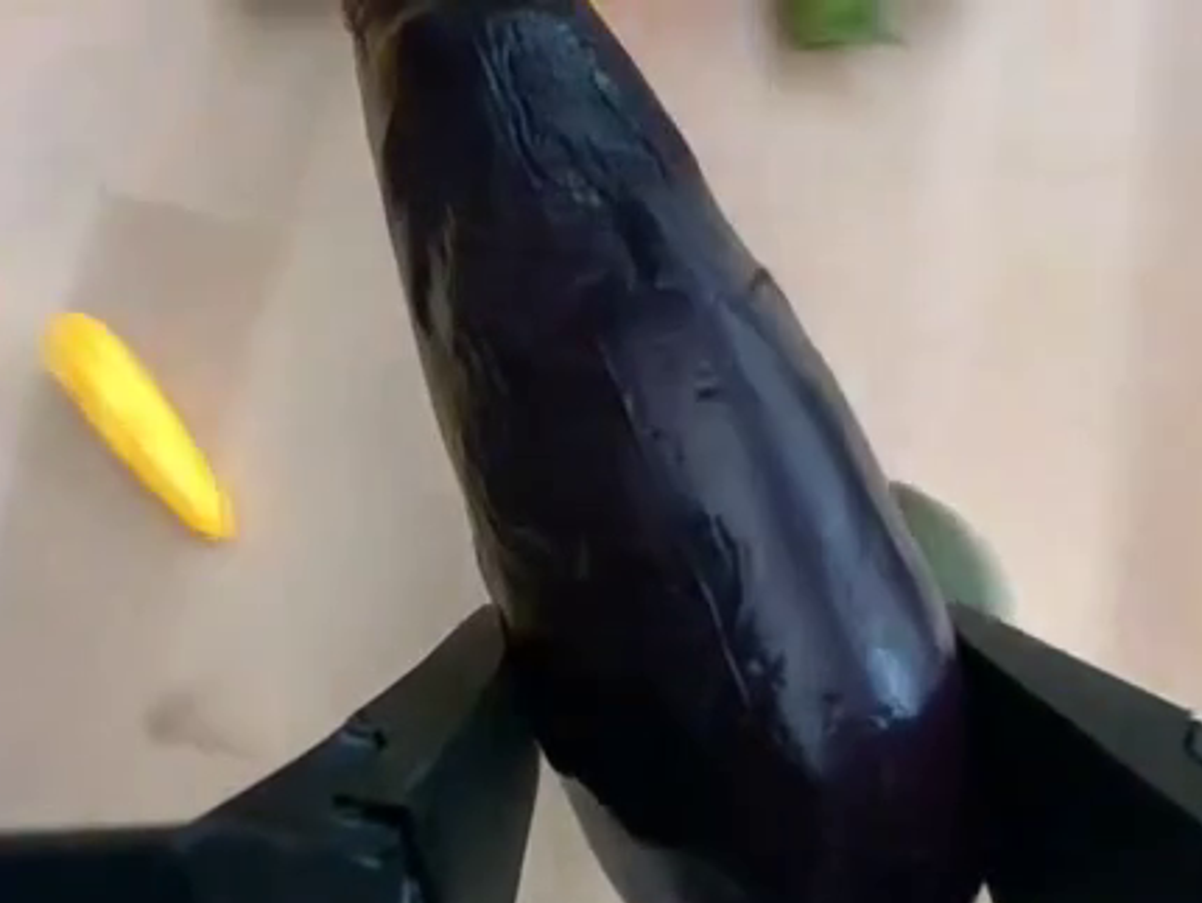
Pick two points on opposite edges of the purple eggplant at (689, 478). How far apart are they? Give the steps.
True span: about 4.2 cm
Endpoints: (476, 541), (860, 428)
Span in pixels = sqrt((860 - 476)^2 + (541 - 428)^2) = 400 px
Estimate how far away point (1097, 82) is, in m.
0.28
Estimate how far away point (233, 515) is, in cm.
22.0
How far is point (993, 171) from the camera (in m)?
0.27
